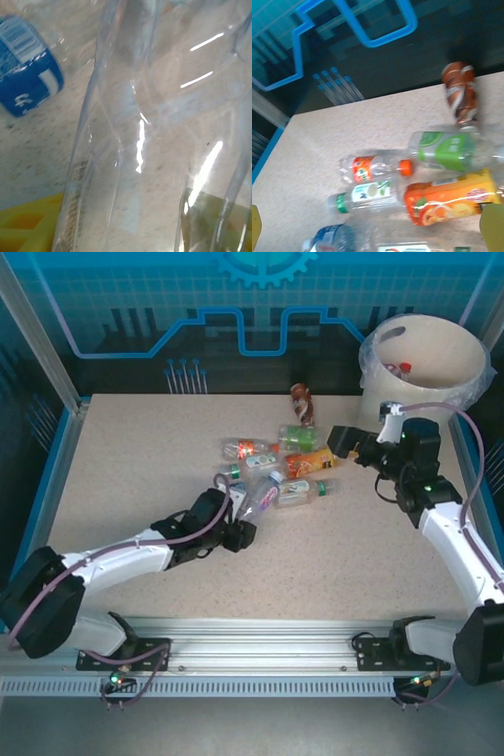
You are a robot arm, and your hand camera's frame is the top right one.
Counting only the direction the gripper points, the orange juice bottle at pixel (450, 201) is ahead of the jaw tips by 160 mm.
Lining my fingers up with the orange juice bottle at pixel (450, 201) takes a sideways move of 112 mm right.
